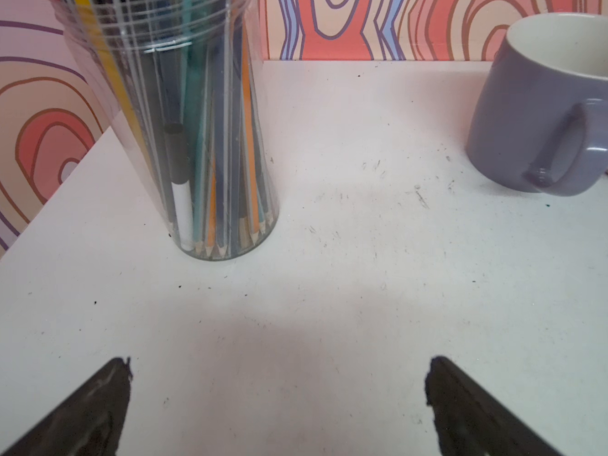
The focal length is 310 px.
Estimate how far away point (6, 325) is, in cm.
19.7
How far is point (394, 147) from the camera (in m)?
0.271
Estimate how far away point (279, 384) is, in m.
0.162
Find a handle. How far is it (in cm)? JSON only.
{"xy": [596, 153], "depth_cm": 15.8}
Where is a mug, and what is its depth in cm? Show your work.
Pixel: (574, 56)
Endpoints: (539, 191), (607, 17)
Apparent size = √((607 − 539)² + (191 − 17)²) = 187 px
Physical size ≈ 12.2 cm
Depth = focal length × physical size ÷ apparent size = 310 × 12.2 ÷ 187 = 20.2 cm
